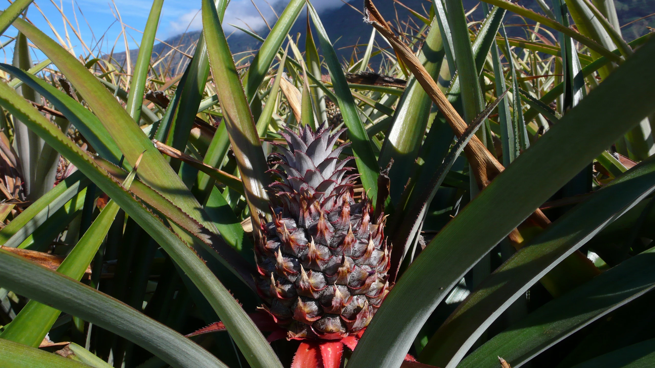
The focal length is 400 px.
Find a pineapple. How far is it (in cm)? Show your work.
Pixel: (320, 244)
Endpoints: (308, 126), (330, 338)
Size in the image = √((330 − 308)² + (338 − 126)²) = 213 px
Real size ≈ 19.2 cm
Depth = focal length × real size ÷ size in the image = 400 × 19.2 ÷ 213 = 36.1 cm
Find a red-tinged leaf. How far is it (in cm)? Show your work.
Pixel: (255, 318)
Endpoints: (185, 335), (276, 323)
Size in the image = √((276 − 185)² + (335 − 323)²) = 92 px
Real size ≈ 8.5 cm
Depth = focal length × real size ÷ size in the image = 400 × 8.5 ÷ 92 = 37.0 cm
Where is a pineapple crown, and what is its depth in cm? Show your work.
Pixel: (311, 168)
Endpoints: (298, 215), (323, 124)
Size in the image = √((323 − 298)² + (215 − 124)²) = 94 px
Real size ≈ 9.0 cm
Depth = focal length × real size ÷ size in the image = 400 × 9.0 ÷ 94 = 38.3 cm
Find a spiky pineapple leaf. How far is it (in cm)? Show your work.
Pixel: (118, 125)
Endpoints: (20, 19), (210, 229)
Size in the image = √((210 − 20)² + (229 − 19)²) = 283 px
Real size ≈ 27.5 cm
Depth = focal length × real size ÷ size in the image = 400 × 27.5 ÷ 283 = 38.9 cm
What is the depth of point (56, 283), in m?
0.220
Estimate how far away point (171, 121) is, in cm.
50.1
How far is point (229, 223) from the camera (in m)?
0.451
